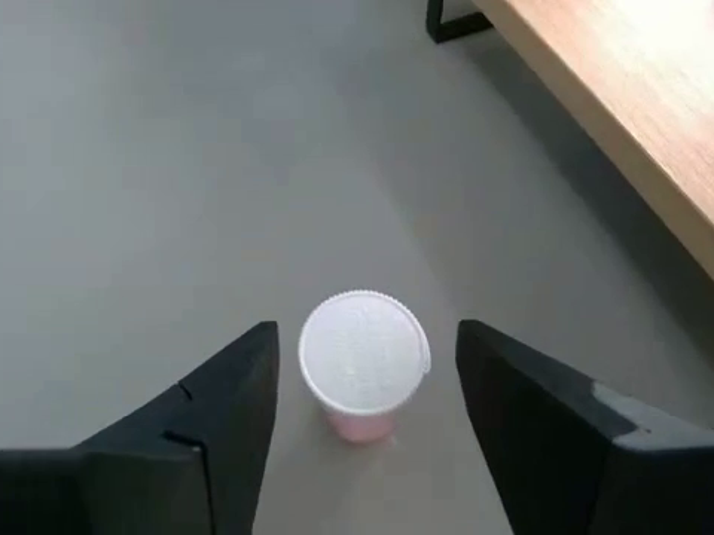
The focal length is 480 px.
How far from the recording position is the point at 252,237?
18.1 centimetres

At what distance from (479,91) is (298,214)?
10.0cm

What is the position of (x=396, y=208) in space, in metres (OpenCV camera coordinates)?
(0.015, -0.023, 0.187)

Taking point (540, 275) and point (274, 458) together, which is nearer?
point (274, 458)

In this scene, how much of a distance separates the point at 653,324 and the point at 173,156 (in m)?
0.191

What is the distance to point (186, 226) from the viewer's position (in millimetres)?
183

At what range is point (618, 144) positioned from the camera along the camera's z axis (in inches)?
5.86

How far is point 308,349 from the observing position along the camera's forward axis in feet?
0.318

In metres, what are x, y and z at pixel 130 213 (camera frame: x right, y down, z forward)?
(-0.090, -0.022, 0.186)

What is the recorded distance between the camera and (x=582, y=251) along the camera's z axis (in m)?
0.178

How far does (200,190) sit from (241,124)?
0.038m

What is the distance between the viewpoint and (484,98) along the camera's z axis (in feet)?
0.696

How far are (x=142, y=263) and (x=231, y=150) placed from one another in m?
0.060

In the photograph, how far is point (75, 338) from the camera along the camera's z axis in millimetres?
162

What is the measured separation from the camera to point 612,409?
2.71 inches

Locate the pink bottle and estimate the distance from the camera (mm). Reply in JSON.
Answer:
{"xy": [363, 364], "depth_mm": 96}

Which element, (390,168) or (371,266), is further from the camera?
(390,168)

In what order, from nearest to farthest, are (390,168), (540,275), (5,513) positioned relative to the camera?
(5,513), (540,275), (390,168)
